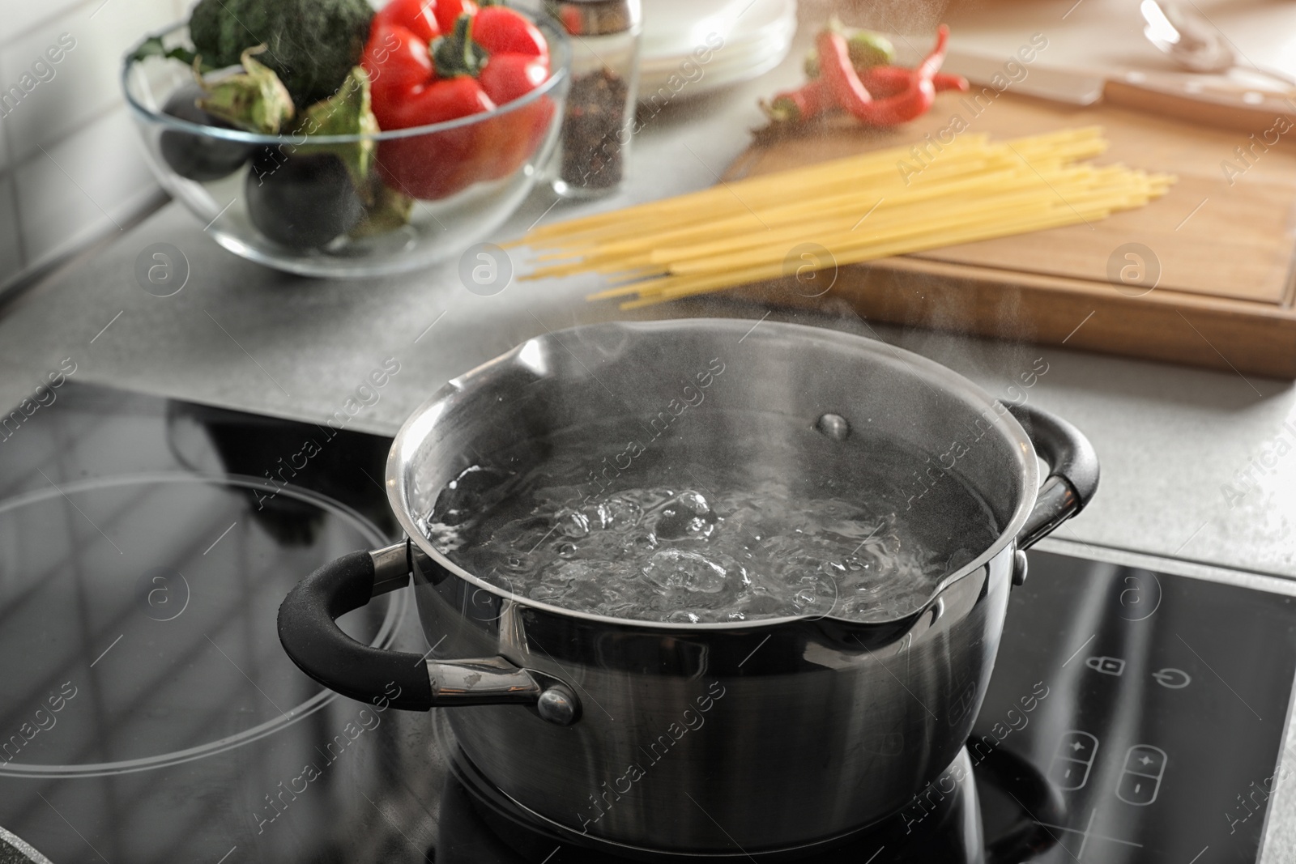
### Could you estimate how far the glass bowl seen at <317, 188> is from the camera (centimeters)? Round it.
78 cm.

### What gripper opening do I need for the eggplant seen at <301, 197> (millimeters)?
49 mm.

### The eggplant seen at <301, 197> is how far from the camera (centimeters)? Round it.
78 cm.

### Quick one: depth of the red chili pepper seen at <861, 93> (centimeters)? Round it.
88 cm.

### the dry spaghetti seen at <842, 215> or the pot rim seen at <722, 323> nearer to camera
The pot rim.

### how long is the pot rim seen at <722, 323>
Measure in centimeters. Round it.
19 cm.

